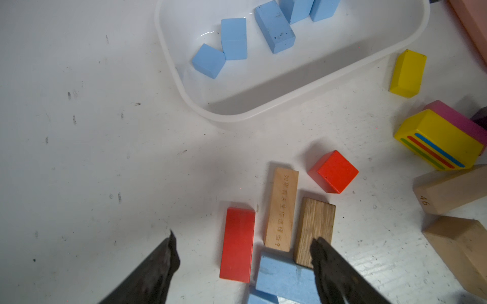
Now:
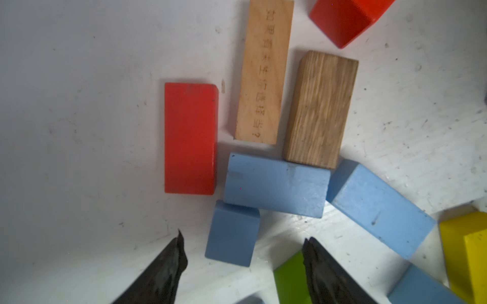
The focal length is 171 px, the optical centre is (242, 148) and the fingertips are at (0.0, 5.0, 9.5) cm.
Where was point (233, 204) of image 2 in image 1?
[261, 291]
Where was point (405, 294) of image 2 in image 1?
out of view
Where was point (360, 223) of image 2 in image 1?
out of view
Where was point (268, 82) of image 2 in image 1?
[284, 213]
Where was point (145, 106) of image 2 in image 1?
[211, 216]
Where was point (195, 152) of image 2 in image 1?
[241, 252]
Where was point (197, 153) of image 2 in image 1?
[242, 253]
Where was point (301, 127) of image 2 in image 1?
[304, 242]
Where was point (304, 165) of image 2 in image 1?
[307, 268]
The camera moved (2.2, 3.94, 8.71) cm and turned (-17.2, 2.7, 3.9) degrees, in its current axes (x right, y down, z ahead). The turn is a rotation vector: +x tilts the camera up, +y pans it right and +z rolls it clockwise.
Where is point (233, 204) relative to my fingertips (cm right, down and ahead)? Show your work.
In image 1: (261, 291)
Lens distortion: small
With the camera's turn undone = (261, 291) rotated by (17.2, -2.7, -3.9) degrees = (257, 218)
Shift in x = 257 - 233 = 24 px
Pixels from centre = 257 - 242 = 15 px
Depth = (focal length × move right - pixels from centre × move ahead) / shift = (171 × 2.2 - 15 × 8.71) / 24 = (376.2 - 130.65) / 24 = 245.55 / 24 = 10.2 cm
Right of the camera ≈ -0.5 cm
Down from the camera ≈ 3.1 cm
From the fingertips = (right, down, depth) - fingertips = (-0.5, 3.1, 10.2) - (0.0, 5.0, 9.5) = (-0.5, -1.9, 0.7) cm
Is that point where the fingertips would close? maybe
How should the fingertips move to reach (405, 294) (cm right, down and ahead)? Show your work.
In image 1: out of view, so can't triangulate
Estimated depth ≈ 11.4 cm
Right of the camera ≈ 10.9 cm
Down from the camera ≈ 9.2 cm
From the fingertips = (right, down, depth) - fingertips = (10.9, 9.2, 11.4) - (0.0, 5.0, 9.5) = (10.9, 4.2, 1.9) cm
Is that point where the fingertips would close? no
